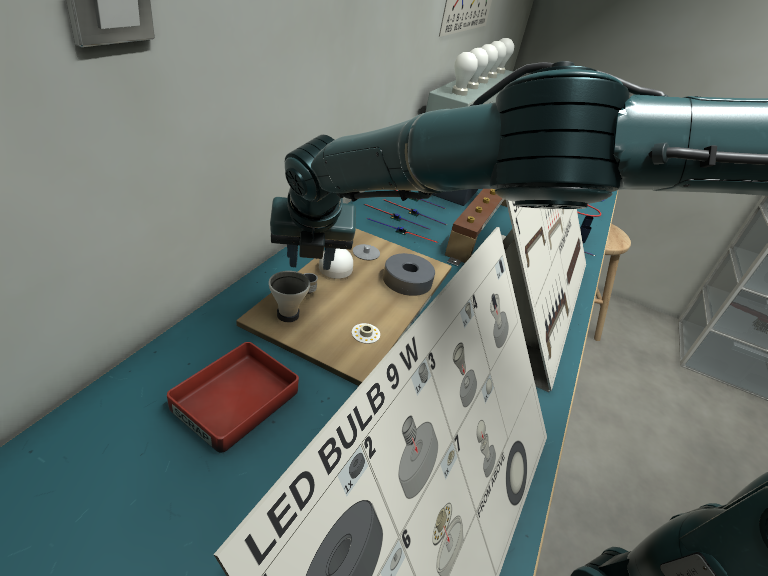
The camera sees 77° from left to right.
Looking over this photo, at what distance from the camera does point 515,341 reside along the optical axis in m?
0.561

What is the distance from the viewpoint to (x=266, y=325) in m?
0.720

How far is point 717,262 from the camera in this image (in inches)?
86.72

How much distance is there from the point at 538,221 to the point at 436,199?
1.617 feet

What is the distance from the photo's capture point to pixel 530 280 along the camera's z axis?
65.9 cm

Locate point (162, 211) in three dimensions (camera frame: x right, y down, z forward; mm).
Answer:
(-282, -97, 615)

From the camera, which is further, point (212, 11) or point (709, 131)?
point (212, 11)

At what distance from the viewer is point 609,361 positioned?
207.5cm

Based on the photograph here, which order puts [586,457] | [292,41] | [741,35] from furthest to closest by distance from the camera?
[741,35]
[586,457]
[292,41]

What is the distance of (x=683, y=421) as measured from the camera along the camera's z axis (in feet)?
6.094

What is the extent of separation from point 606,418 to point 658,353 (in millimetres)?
576

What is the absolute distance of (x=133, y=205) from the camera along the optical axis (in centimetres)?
57.0

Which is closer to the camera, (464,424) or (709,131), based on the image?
(709,131)

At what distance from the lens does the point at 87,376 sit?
60.7 centimetres

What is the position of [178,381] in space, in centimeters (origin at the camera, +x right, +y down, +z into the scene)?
(-26.8, 12.2, 62.9)

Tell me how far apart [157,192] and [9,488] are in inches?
13.90

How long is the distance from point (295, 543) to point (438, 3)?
1220 millimetres

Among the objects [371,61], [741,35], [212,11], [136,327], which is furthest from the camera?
[741,35]

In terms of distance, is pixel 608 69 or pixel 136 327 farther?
pixel 608 69

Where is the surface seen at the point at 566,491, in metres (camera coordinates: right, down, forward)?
(0.579, 0.646, 1.532)

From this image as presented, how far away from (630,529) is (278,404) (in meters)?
1.357

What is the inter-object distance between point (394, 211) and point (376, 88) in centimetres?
26.4

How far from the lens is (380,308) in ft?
2.605
